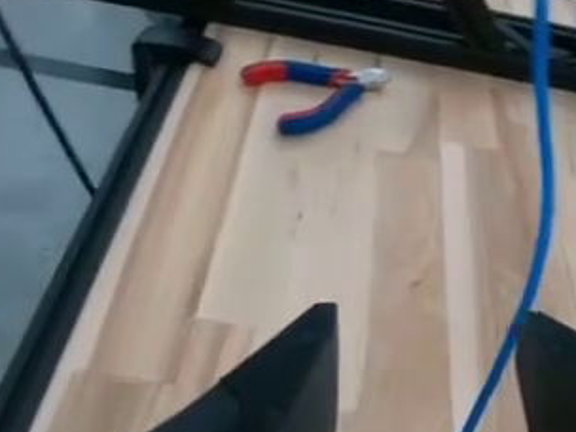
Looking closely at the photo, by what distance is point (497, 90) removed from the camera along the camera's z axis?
47.1 centimetres

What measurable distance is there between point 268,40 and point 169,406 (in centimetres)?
30.1

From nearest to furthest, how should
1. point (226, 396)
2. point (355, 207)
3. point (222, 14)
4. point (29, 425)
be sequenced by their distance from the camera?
point (226, 396) → point (29, 425) → point (355, 207) → point (222, 14)

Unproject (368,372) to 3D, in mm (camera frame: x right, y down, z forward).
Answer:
(40, 77, 299)

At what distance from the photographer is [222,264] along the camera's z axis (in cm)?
33.6

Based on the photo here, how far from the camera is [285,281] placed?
331mm

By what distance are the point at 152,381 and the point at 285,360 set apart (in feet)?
0.730

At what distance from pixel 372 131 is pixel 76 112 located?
48.83 inches

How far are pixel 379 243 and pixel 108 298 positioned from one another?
149mm

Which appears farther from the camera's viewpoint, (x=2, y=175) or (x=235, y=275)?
(x=2, y=175)

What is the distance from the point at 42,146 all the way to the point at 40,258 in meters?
0.313

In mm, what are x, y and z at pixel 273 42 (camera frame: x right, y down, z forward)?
(-9, -134, 481)

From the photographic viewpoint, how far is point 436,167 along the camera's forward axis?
403 mm

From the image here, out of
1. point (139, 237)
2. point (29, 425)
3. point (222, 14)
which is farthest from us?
point (222, 14)

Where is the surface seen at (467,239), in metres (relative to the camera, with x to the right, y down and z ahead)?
(0.109, 0.014, 0.362)

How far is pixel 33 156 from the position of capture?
1.415m

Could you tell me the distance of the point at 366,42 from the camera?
481 millimetres

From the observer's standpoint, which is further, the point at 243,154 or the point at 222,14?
the point at 222,14

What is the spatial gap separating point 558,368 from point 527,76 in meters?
0.448

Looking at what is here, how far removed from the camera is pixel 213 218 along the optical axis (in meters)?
0.357

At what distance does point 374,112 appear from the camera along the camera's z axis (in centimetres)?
43.6

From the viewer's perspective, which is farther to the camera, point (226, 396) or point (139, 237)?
point (139, 237)

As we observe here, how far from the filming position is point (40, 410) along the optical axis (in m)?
0.277
